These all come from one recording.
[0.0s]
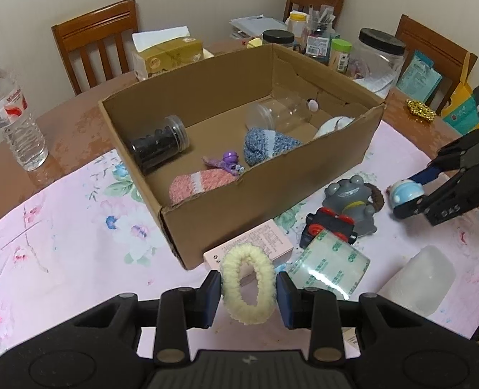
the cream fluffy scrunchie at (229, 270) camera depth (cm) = 14
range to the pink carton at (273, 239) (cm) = 25
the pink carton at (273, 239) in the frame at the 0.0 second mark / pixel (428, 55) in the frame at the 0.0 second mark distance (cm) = 110
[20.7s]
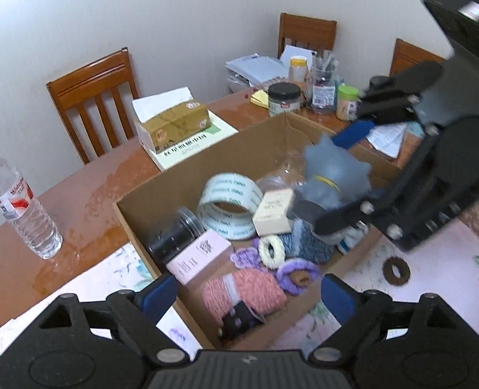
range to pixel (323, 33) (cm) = 113
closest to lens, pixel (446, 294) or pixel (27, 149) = pixel (446, 294)
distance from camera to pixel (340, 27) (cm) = 107
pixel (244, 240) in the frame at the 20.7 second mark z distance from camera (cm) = 36
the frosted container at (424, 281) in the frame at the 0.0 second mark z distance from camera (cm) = 17
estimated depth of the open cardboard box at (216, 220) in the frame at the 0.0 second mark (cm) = 22
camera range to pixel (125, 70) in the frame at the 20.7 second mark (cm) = 101
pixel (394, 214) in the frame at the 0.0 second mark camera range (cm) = 28
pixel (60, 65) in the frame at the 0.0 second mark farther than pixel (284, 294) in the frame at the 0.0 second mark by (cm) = 78
